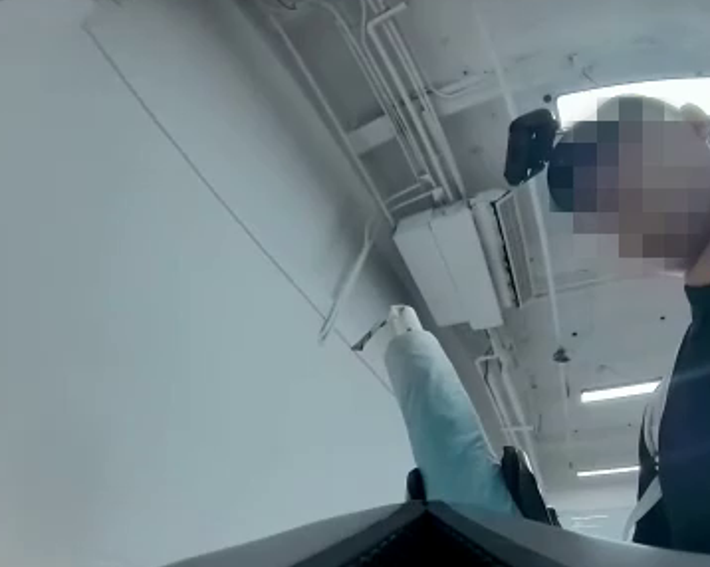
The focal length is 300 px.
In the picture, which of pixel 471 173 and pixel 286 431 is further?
pixel 471 173

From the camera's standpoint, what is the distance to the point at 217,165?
1.227 m

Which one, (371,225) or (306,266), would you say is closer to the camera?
(306,266)

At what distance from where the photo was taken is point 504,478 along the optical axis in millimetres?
143

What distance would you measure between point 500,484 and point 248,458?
3.478 ft

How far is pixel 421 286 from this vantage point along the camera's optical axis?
214.4 centimetres

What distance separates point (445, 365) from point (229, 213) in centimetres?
118.5

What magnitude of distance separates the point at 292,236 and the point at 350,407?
2.949 ft

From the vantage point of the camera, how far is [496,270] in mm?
1921

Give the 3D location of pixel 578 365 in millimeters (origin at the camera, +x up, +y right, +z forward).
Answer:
(-949, 2787, 3004)

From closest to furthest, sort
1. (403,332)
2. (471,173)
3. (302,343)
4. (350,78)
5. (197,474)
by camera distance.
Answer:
(403,332) → (197,474) → (302,343) → (350,78) → (471,173)

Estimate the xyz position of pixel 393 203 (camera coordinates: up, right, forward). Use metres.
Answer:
(0.561, 0.254, 2.096)

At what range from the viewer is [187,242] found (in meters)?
1.044

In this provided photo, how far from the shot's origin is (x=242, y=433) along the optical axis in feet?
3.209

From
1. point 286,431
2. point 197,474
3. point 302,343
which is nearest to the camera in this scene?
point 197,474

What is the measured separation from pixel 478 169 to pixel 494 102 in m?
0.479

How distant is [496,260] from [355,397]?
1.272 m

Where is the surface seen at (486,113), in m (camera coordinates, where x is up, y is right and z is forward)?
(1.156, 0.802, 1.793)

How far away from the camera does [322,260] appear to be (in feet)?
5.340

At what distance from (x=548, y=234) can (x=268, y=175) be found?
2.119 meters

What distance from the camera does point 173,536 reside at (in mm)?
646

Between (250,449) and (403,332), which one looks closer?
(403,332)

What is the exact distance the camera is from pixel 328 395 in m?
1.378
